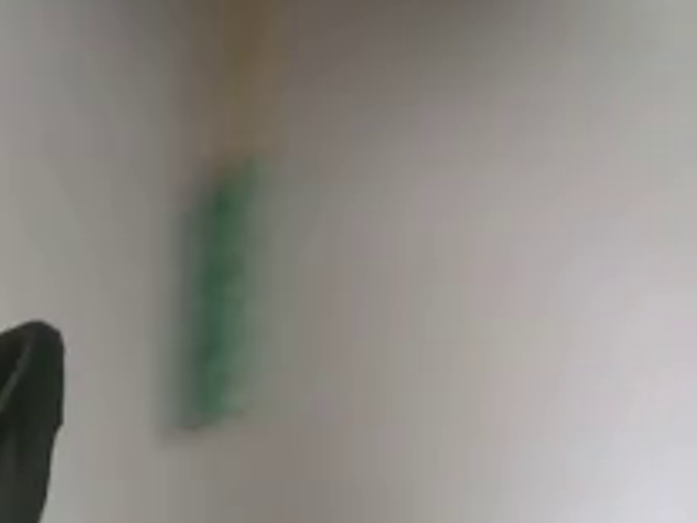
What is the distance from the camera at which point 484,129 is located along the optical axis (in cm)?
28.8

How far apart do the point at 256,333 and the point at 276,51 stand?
73 millimetres

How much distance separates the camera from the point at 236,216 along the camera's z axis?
0.961ft

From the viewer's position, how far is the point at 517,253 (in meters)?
0.289

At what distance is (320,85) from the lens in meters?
0.290

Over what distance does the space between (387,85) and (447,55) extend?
0.017 metres

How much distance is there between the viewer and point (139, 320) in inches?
11.64

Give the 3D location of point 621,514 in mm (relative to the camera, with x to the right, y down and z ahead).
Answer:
(75, 69, 290)

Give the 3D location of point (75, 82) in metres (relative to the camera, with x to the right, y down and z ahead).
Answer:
(-0.070, -0.046, 0.293)

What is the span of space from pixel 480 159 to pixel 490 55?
2.6 centimetres

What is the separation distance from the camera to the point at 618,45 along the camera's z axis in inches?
11.23

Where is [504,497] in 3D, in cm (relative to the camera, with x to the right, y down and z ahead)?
(4.3, 6.5, 29.3)

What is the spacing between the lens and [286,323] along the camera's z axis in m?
0.293

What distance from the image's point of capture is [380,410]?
0.293 metres

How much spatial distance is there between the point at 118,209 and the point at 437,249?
84 millimetres

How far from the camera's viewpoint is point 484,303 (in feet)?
0.951
